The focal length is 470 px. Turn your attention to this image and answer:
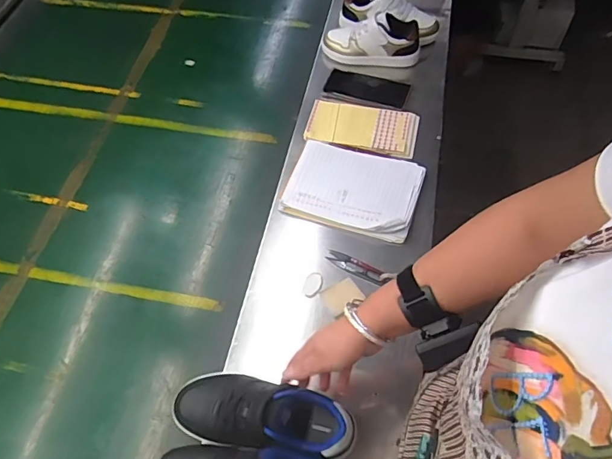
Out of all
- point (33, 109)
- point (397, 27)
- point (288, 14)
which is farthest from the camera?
point (288, 14)

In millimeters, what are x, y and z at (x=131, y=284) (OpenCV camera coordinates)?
(-273, 86, 753)

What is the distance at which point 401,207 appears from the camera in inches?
29.27

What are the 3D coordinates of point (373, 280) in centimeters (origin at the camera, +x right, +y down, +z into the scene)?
(10.1, 7.6, 70.6)

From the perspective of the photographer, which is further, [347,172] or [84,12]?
[84,12]

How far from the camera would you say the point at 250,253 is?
2.633ft

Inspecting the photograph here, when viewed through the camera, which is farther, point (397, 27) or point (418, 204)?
point (397, 27)

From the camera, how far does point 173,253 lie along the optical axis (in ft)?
2.58

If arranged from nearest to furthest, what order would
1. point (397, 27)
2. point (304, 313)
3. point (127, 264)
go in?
point (304, 313), point (127, 264), point (397, 27)

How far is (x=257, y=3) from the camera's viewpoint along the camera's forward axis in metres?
1.12

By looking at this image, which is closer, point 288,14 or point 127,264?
point 127,264

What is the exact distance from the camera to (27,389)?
2.251ft

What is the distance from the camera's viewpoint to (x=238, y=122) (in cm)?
97.9

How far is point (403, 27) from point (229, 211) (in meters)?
0.49

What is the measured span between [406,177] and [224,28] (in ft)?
1.93

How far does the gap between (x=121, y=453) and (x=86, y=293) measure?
249 millimetres

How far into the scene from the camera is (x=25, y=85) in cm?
102.3

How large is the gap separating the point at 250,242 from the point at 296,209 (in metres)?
0.10

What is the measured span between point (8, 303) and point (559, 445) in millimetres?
792

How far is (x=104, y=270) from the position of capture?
77.2 centimetres

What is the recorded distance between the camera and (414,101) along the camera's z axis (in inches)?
34.73

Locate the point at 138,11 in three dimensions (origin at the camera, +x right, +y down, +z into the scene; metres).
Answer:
(-0.402, -0.525, 1.150)

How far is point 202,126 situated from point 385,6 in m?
0.44
